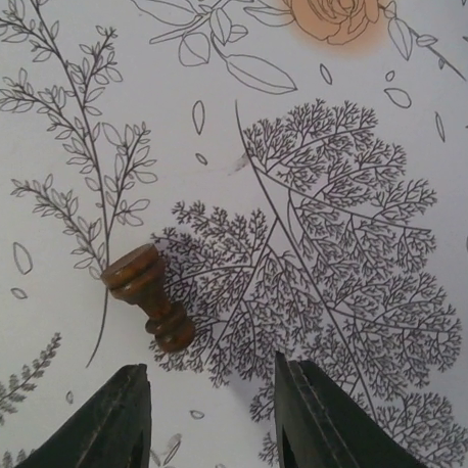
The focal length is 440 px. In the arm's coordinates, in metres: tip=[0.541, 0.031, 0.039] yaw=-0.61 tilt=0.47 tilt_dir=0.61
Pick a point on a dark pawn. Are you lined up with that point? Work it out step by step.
Dark pawn: pixel (131, 276)
Where the gripper would land: (207, 354)
Error right in the image ≈ -0.020 m
Error up in the image ≈ 0.022 m
Image right, in the arm's axes = (cos(yaw), sin(yaw)) = (cos(-0.61), sin(-0.61)) = (0.820, -0.573)
Image up, in the arm's axes = (-sin(yaw), cos(yaw)) = (0.573, 0.820)
Move = error right × image right + error up × image up = -0.020 × (0.820, -0.573) + 0.022 × (0.573, 0.820) = (-0.004, 0.029) m
Goal = tip + move = (0.541, 0.031) + (-0.004, 0.029) = (0.537, 0.060) m
Distance to move = √((-0.004)² + 0.029²) = 0.029 m
Lined up (within 0.02 m)? 0.029 ≥ 0.02, so no
